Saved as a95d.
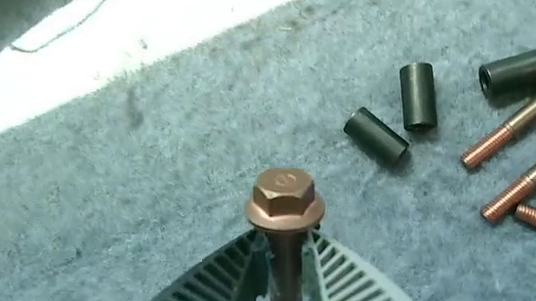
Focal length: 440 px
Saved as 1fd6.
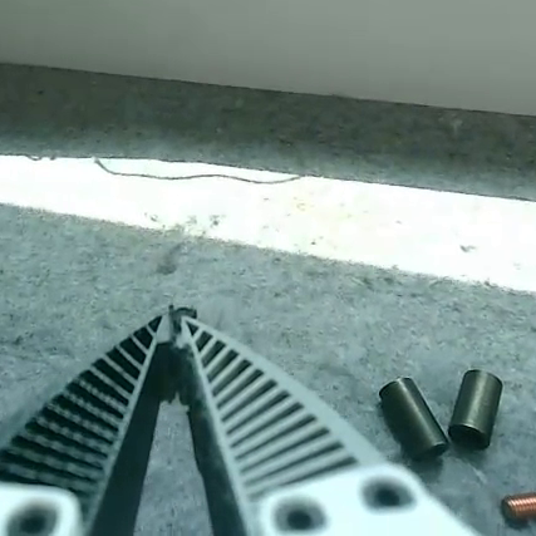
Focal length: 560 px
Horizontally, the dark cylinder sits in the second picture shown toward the right.
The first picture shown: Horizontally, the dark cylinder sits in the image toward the right.
